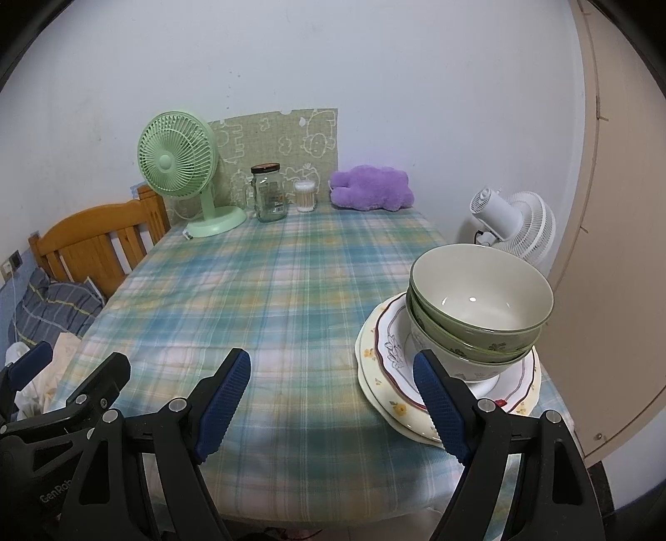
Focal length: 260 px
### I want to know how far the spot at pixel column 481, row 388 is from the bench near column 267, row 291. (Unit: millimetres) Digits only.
321

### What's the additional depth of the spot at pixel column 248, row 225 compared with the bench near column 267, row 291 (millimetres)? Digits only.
218

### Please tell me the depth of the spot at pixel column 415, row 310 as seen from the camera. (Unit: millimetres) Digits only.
191

